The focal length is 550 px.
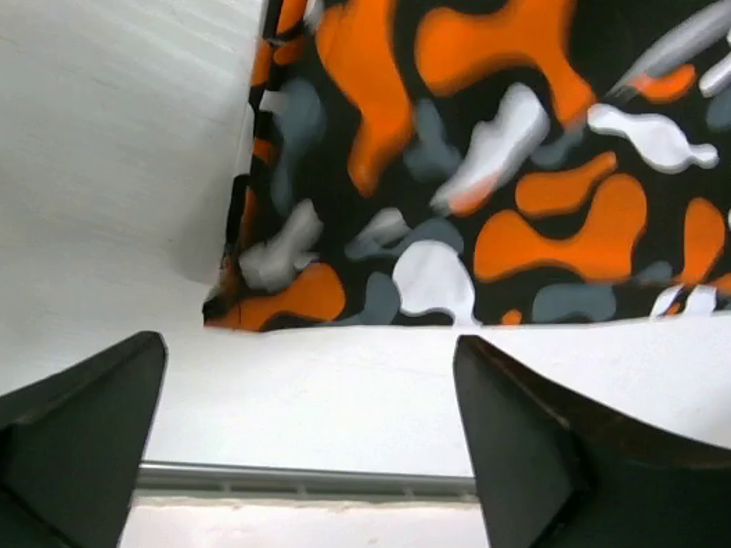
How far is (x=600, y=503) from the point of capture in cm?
7.2

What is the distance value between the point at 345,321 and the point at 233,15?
114mm

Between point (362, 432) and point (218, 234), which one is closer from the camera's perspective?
point (218, 234)

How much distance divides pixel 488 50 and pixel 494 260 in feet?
0.25

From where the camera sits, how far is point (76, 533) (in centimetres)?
9.6

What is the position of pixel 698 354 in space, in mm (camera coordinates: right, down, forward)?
(229, 56, 387)

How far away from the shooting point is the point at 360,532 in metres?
0.39

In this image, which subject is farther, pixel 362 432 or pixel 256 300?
pixel 362 432

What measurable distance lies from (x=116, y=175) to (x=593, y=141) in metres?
0.17

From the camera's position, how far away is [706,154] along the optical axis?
0.739 feet

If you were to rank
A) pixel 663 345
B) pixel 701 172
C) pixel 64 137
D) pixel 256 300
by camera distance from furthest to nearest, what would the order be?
1. pixel 663 345
2. pixel 701 172
3. pixel 256 300
4. pixel 64 137

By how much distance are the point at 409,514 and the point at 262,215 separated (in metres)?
0.30

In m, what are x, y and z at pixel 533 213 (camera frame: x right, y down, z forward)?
(0.062, -0.022, 0.208)

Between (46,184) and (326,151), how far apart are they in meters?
0.09

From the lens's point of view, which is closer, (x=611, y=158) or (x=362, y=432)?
(x=611, y=158)

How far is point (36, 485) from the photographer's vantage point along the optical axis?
0.08 metres

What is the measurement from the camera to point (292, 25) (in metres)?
0.15

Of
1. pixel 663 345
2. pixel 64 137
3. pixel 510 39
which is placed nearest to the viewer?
pixel 64 137

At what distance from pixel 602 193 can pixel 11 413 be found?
203mm

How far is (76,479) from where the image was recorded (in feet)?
0.32

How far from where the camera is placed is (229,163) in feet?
0.58

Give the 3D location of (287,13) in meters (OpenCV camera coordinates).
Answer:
(-0.022, -0.073, 0.151)

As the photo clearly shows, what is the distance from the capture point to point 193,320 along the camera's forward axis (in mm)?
215
